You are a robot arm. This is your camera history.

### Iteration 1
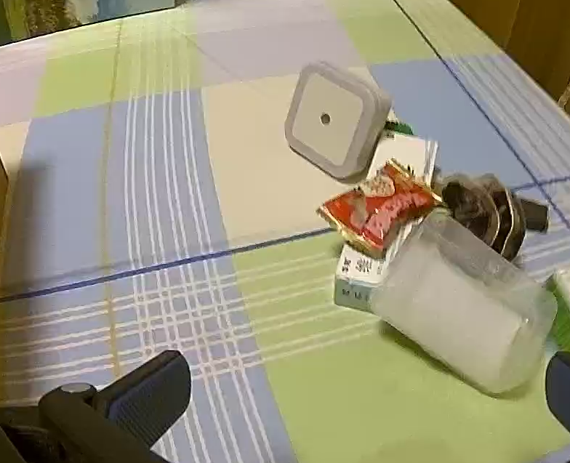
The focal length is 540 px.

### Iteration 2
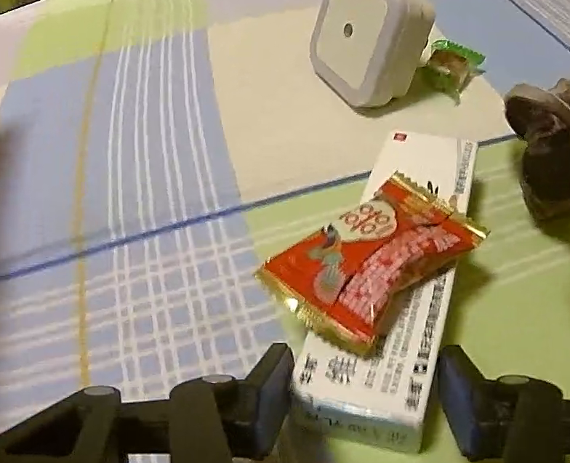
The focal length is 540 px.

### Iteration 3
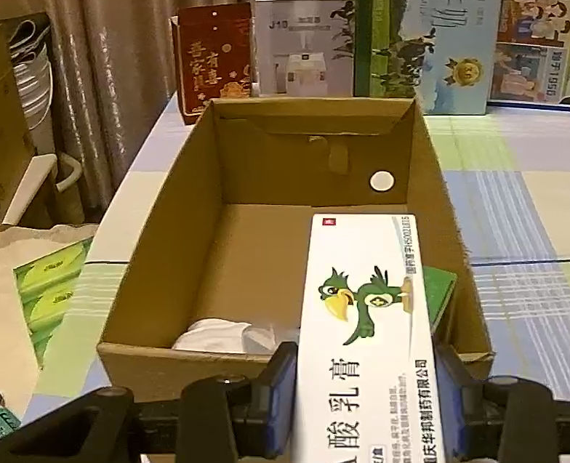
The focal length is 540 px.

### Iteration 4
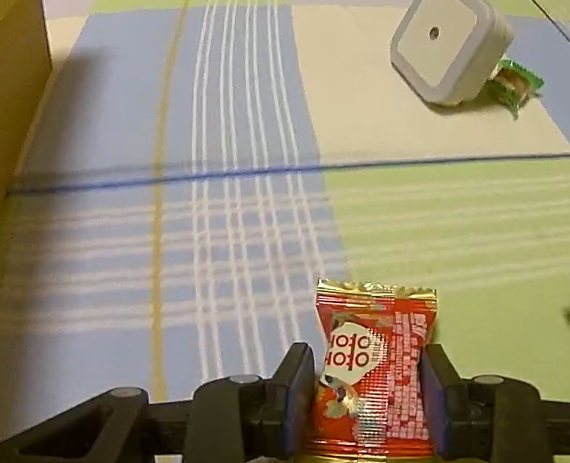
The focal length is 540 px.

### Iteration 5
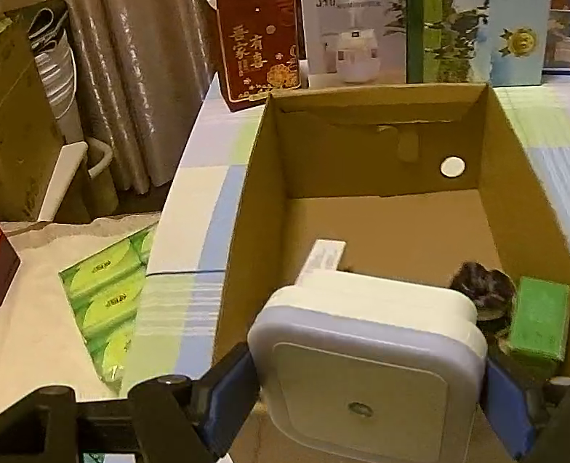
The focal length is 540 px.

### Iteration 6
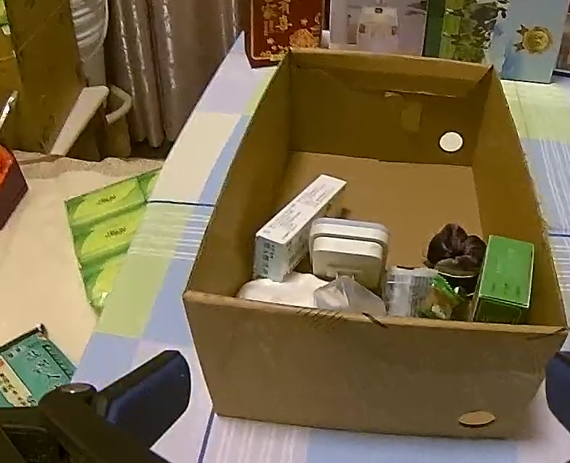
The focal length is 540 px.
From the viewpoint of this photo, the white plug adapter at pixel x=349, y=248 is 42.0cm away.
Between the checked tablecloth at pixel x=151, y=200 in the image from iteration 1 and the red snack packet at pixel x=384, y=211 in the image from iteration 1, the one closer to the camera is the red snack packet.
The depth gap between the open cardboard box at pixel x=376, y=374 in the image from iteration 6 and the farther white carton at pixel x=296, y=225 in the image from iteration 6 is 13.1cm.
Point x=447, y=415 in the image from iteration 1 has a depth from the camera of 25.3cm.
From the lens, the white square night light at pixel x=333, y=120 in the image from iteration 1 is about 35.1cm away.
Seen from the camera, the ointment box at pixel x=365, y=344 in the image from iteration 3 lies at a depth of 14.6cm.
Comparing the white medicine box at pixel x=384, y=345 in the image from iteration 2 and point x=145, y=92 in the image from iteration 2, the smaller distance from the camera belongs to the white medicine box at pixel x=384, y=345 in the image from iteration 2.
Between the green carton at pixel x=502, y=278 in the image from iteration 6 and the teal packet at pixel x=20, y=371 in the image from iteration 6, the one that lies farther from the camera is the teal packet.
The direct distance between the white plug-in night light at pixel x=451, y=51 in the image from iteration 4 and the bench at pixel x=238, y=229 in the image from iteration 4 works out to 15.4cm.
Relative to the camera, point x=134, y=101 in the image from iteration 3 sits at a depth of 177.8cm.
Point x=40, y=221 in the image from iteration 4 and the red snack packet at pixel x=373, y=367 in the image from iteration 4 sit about 16.0cm from each other.
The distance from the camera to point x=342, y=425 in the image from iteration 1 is 25.2cm.
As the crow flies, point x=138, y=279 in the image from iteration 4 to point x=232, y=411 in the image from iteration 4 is 12.3cm.
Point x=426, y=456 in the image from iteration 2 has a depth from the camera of 15.4cm.
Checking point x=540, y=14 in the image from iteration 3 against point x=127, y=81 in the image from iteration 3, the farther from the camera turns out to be point x=127, y=81 in the image from iteration 3.
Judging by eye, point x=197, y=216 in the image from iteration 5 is 59.8cm from the camera.
